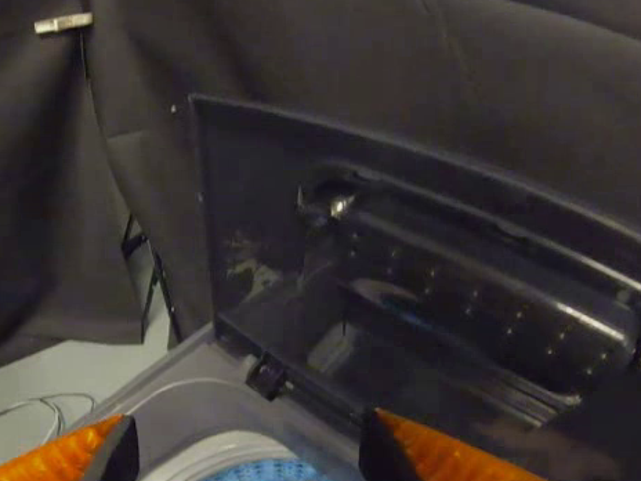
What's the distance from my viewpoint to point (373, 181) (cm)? About 17.6 cm from the camera.
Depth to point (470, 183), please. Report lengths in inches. I'd estimate 5.9 in.
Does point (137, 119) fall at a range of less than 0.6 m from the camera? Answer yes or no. No
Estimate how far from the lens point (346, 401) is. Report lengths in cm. Somewhere near 25.2 cm.
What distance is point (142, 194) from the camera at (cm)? It's roughly 81.1 cm from the lens.
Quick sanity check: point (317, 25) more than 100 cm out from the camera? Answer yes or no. No
